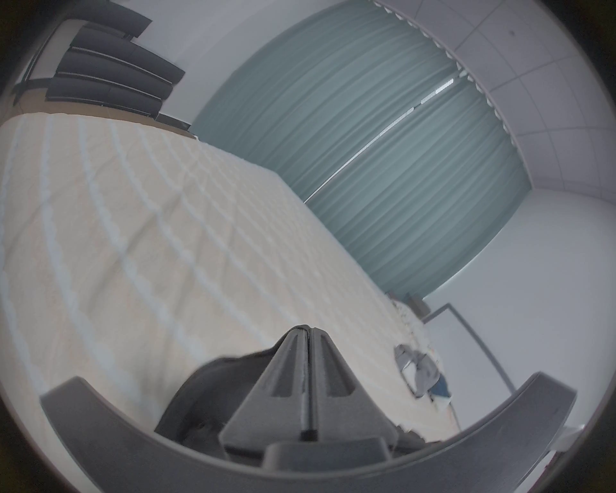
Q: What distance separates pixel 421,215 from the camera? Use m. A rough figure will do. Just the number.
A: 1.41
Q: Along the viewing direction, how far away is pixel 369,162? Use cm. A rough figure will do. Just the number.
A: 135
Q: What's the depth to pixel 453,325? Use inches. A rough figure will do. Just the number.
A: 43
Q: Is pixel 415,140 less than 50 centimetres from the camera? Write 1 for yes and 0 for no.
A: 0
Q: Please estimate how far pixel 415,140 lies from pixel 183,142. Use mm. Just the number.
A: 1739
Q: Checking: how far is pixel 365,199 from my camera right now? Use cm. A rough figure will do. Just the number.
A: 145
